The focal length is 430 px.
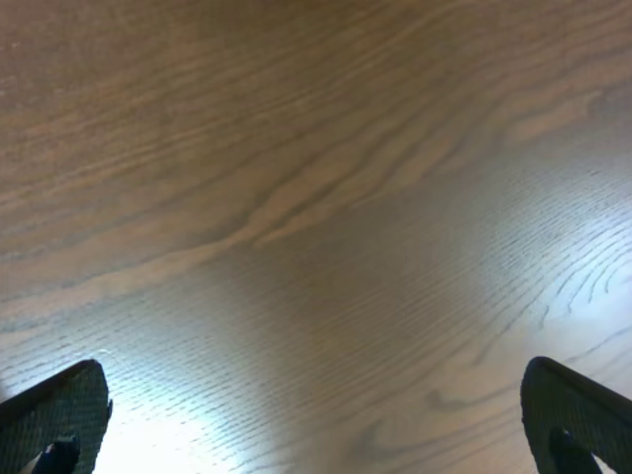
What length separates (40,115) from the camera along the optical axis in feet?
0.83

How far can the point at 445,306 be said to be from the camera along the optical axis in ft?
1.21

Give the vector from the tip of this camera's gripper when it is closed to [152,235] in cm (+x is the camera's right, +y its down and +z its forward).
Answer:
(-10.7, -3.6, 18.8)

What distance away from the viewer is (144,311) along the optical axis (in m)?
0.29

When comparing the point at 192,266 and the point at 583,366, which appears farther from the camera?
the point at 583,366

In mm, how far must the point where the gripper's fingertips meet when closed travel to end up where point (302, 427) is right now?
272

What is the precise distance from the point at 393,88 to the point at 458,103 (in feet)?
0.20

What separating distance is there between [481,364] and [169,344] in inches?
10.73

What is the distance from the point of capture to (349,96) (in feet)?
1.03

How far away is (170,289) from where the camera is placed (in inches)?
11.47

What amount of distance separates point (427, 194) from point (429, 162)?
0.03 meters

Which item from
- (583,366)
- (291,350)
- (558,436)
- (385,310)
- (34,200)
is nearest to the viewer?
(558,436)

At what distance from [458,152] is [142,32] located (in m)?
0.25

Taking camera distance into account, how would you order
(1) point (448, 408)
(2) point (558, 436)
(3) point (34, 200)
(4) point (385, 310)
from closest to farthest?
(2) point (558, 436)
(3) point (34, 200)
(4) point (385, 310)
(1) point (448, 408)

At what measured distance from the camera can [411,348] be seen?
1.190 ft

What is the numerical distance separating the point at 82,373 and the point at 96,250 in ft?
0.69

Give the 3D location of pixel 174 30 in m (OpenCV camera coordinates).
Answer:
(-0.090, -0.132, 0.269)

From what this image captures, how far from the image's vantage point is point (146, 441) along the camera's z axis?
301mm

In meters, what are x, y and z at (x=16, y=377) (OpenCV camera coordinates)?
(-0.192, 0.090, 0.268)

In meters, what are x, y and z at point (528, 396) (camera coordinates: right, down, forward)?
(0.046, 0.034, 0.092)

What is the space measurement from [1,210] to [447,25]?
1.101 feet

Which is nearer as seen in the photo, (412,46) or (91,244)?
(91,244)

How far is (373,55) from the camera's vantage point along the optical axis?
31.4 centimetres

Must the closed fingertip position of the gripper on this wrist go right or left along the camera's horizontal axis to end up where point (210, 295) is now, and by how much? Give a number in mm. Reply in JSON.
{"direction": "left", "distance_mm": 73}

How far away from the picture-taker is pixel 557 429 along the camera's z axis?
0.08 meters

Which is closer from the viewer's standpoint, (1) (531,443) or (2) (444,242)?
(1) (531,443)

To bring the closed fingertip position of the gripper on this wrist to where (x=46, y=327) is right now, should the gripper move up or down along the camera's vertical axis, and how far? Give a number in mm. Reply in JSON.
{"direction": "down", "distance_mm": 24}
